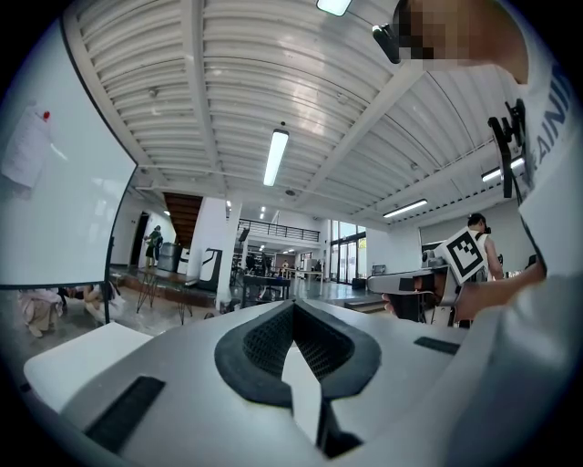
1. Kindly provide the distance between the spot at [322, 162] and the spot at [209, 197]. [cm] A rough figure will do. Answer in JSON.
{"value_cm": 287}
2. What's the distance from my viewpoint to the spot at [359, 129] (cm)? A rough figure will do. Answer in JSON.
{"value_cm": 135}
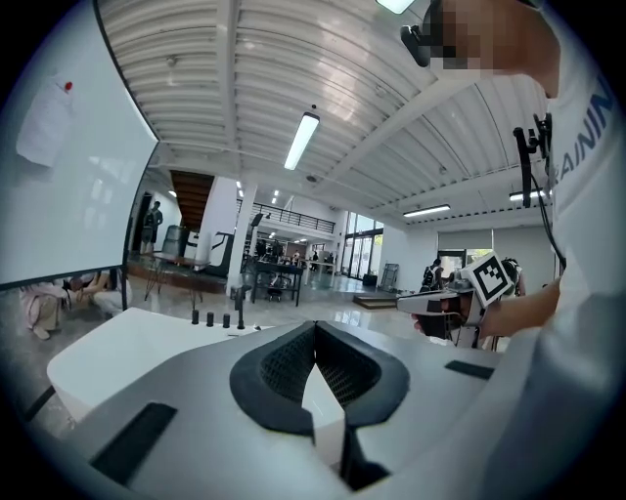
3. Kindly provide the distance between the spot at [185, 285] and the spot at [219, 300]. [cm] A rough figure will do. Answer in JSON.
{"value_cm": 97}
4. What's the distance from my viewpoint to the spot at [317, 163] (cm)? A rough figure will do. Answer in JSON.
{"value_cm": 262}
